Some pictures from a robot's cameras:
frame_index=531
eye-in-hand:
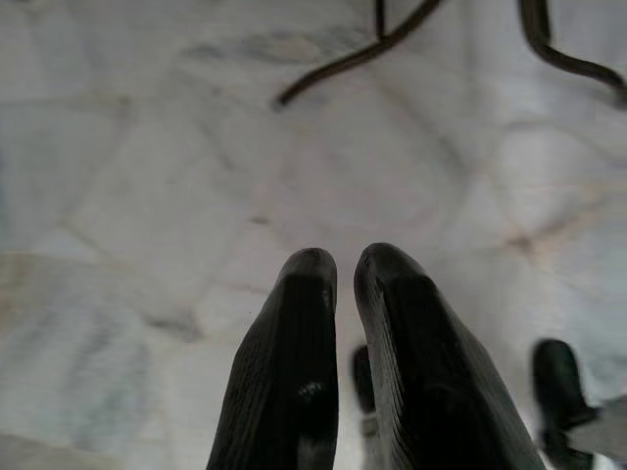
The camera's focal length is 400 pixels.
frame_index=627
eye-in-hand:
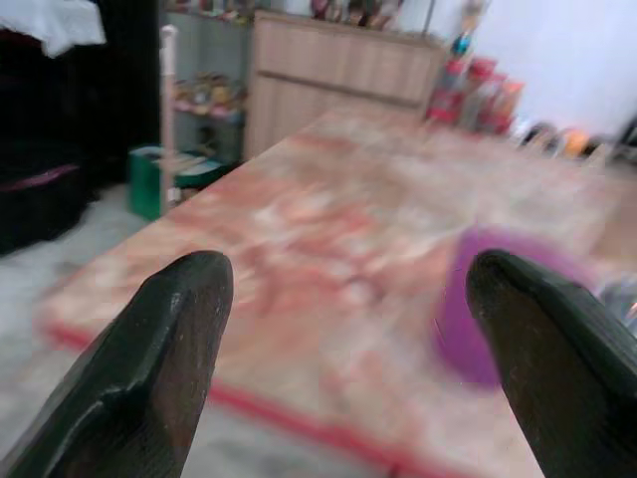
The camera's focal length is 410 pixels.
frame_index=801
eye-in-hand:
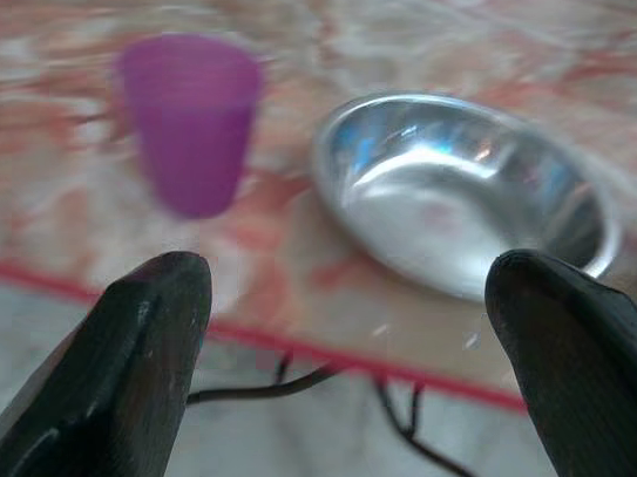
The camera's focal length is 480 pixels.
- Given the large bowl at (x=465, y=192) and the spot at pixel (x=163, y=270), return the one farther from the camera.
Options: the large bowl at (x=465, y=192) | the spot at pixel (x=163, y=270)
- the large bowl at (x=465, y=192)
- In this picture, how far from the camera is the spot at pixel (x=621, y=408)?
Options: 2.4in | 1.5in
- 2.4in
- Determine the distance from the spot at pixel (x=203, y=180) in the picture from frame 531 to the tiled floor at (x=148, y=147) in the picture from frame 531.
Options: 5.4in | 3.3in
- 5.4in
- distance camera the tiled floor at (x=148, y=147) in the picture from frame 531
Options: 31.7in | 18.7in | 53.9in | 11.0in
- 31.7in
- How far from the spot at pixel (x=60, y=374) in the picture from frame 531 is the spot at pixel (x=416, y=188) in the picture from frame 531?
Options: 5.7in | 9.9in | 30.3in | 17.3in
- 30.3in
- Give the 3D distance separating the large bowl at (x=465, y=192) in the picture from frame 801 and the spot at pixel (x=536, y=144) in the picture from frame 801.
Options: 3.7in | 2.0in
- 2.0in
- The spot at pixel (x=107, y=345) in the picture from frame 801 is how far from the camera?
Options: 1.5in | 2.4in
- 2.4in
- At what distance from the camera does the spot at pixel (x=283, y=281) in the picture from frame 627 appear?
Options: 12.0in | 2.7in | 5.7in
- 12.0in
